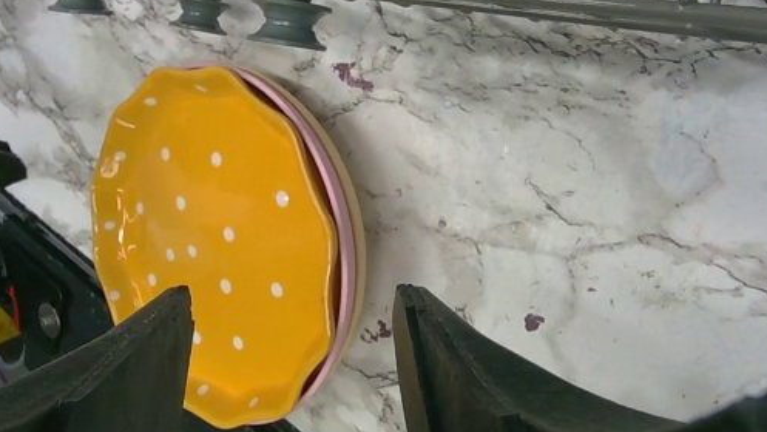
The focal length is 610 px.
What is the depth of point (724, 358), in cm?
23.1
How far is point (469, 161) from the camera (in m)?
0.277
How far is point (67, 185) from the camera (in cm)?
47.0
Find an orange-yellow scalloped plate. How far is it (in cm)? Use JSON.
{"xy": [210, 205], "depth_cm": 33.5}
